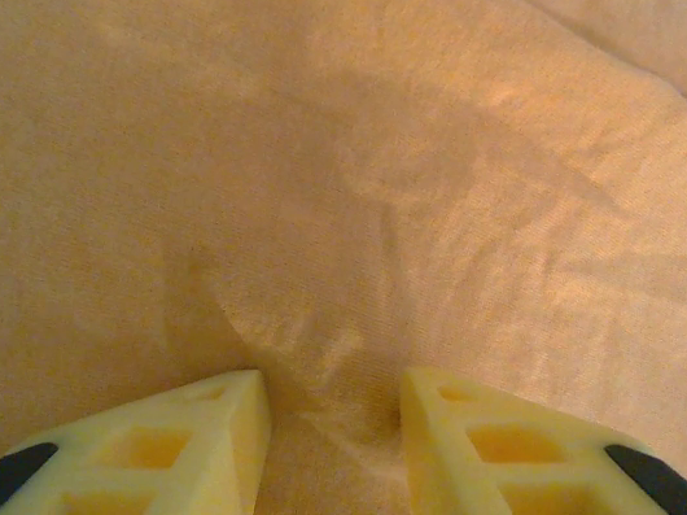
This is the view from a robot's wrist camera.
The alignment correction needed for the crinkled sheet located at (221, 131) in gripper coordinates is 1.8 cm to the left and 4.6 cm up.
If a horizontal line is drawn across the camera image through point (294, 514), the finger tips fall above it.
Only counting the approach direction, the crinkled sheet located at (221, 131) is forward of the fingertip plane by 1.4 cm.
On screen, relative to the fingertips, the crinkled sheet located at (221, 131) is higher.
